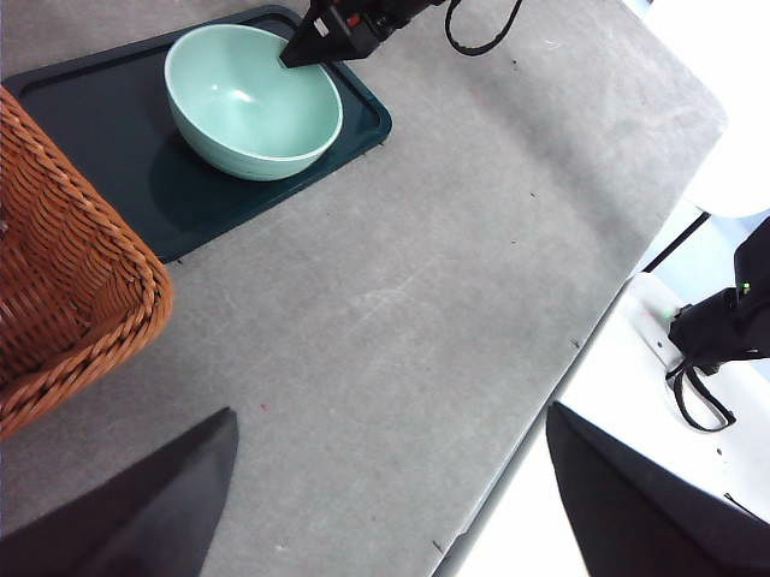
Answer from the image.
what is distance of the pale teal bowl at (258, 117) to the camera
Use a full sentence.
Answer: The camera is separated from the pale teal bowl at (258, 117) by 17.2 inches.
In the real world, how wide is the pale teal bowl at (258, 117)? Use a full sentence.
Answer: For the pale teal bowl at (258, 117), the width is 4.8 inches.
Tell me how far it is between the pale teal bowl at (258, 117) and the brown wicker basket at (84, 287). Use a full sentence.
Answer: From the pale teal bowl at (258, 117) to the brown wicker basket at (84, 287) it is 7.9 inches.
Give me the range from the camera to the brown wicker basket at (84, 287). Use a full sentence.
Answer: The camera is separated from the brown wicker basket at (84, 287) by 12.0 inches.
